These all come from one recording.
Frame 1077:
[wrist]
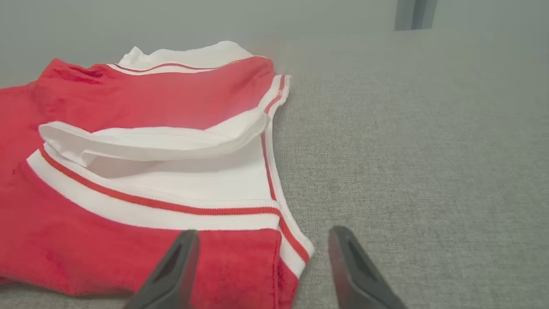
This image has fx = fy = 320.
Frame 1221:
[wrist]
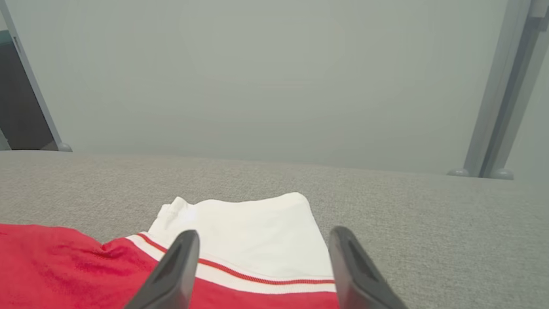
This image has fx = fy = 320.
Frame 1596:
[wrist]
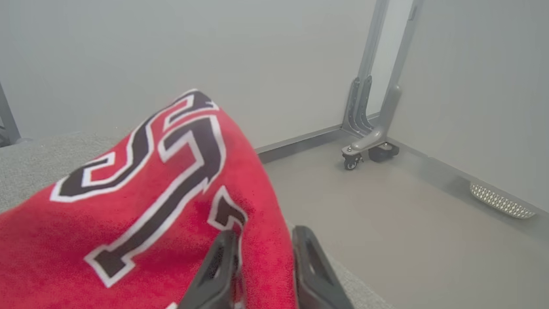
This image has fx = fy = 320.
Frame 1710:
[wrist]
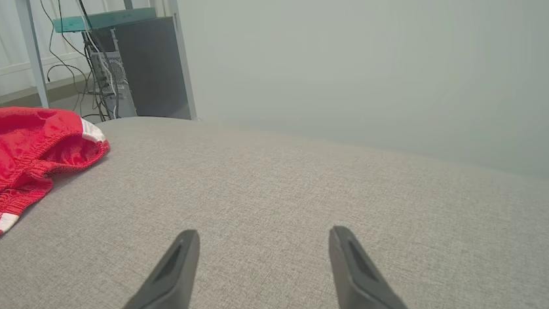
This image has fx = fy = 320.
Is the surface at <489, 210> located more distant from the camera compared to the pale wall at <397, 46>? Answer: No.
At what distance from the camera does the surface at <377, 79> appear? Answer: 0.626 m.
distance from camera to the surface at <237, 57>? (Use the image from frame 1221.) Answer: 0.607 m.
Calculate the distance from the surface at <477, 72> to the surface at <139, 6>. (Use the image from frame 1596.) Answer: 0.733 m.
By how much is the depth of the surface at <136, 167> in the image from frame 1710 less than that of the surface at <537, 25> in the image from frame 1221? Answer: 0.103 m.
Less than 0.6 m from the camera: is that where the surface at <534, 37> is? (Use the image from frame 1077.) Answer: Yes.
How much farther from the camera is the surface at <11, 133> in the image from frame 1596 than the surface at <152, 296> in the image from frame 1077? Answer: 0.451 m.
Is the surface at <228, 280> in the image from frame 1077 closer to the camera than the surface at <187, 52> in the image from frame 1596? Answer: Yes.
